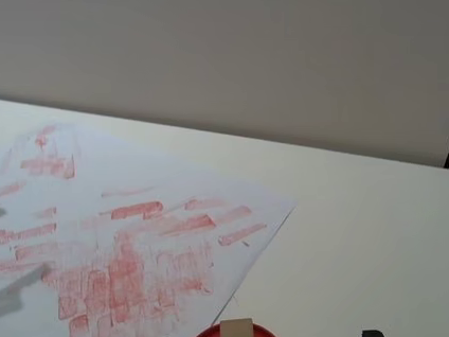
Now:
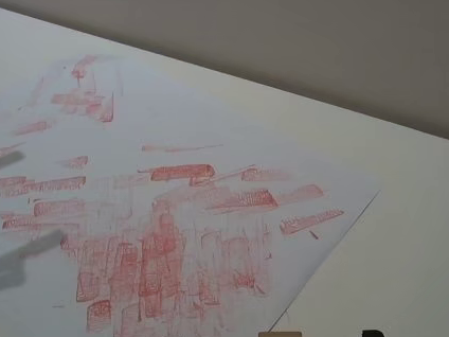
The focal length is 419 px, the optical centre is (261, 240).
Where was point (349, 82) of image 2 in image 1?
[265, 122]
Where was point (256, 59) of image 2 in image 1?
[189, 113]
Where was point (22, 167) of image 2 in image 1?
[1, 223]
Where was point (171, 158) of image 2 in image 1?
[126, 200]
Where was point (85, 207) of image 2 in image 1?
[58, 247]
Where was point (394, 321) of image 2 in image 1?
[312, 298]
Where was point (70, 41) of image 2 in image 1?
[31, 116]
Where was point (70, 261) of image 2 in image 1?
[50, 290]
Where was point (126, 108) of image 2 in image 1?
[85, 165]
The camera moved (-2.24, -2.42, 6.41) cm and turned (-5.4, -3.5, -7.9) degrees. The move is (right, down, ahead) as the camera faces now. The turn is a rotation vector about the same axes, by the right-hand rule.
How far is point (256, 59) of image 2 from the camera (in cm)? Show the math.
In image 1: (189, 113)
Lens distortion: small
With the camera's turn undone = (189, 113) rotated by (5.4, 3.5, 7.9) degrees = (234, 62)
Parallax in x = 234 - 256 = -22 px
Pixels from centre = 234 - 261 = -27 px
Depth = (focal length * move right - pixels from centre * move ahead) / parallax = (419 * (-2.24) - (-27) * 6.41) / (-22) = (-938.56 - (-173.07)) / (-22) = -765.49 / (-22) = 34.8 cm
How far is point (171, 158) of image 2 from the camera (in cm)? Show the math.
In image 1: (126, 200)
Lens distortion: small
With the camera's turn undone = (126, 200) rotated by (5.4, 3.5, 7.9) degrees = (161, 144)
Parallax in y = 144 - 158 = -14 px
Pixels from centre = 144 - 240 = -96 px
Depth = (focal length * move down - pixels from centre * move ahead) / parallax = (419 * (-2.42) - (-96) * 6.41) / (-14) = (-1013.98 - (-615.36)) / (-14) = -398.62 / (-14) = 28.5 cm
